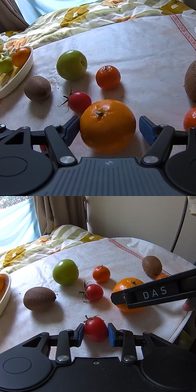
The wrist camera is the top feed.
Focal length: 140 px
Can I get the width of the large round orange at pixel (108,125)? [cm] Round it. Roughly 5 centimetres.
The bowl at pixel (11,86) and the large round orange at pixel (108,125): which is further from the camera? It would be the bowl.
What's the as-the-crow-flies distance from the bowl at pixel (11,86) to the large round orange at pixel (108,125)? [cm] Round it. They're about 27 centimetres apart.
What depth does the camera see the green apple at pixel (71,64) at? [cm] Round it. Depth: 23 centimetres.
